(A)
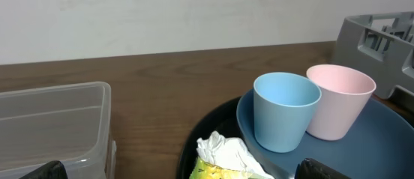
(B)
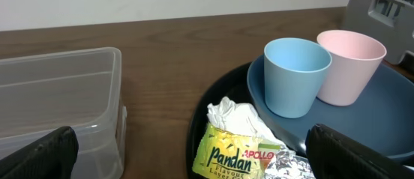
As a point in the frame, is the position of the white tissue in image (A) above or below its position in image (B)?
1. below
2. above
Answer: 1
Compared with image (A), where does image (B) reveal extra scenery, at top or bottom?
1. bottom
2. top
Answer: 1
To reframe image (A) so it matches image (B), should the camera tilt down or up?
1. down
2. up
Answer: 1
